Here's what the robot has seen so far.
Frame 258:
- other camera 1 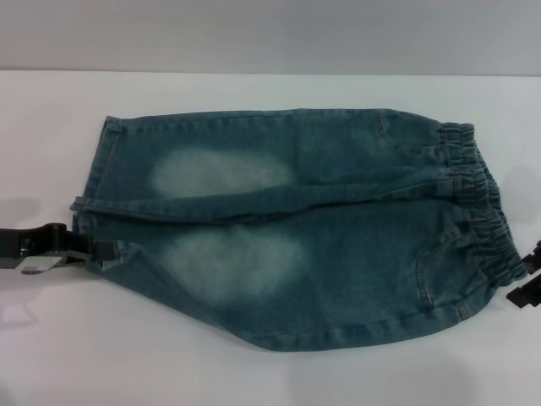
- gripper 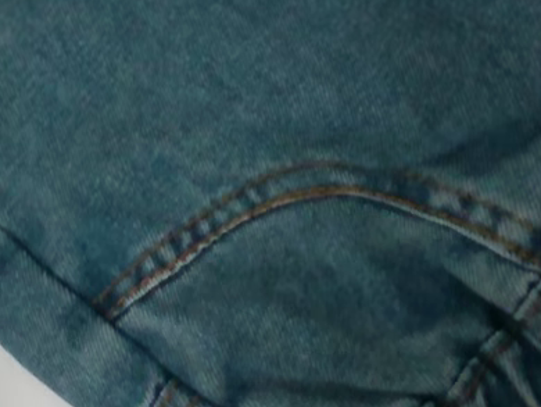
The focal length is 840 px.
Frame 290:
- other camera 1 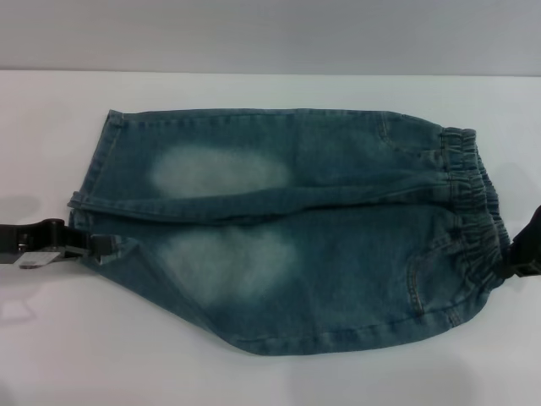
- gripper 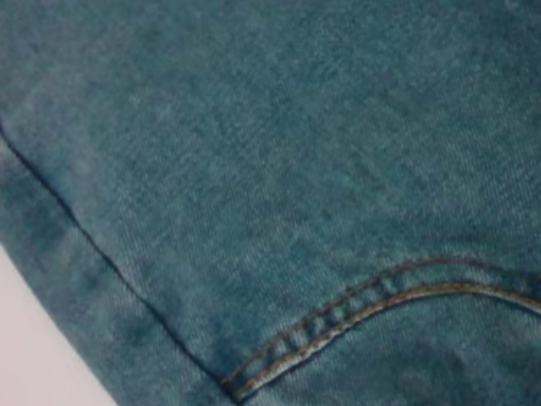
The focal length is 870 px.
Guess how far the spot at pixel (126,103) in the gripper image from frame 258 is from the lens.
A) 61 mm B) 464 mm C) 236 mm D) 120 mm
C
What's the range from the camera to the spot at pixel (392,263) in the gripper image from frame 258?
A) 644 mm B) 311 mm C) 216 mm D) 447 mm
C
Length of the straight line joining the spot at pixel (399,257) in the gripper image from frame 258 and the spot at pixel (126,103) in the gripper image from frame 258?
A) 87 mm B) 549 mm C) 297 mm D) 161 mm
A
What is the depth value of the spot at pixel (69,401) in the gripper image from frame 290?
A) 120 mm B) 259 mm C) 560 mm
B
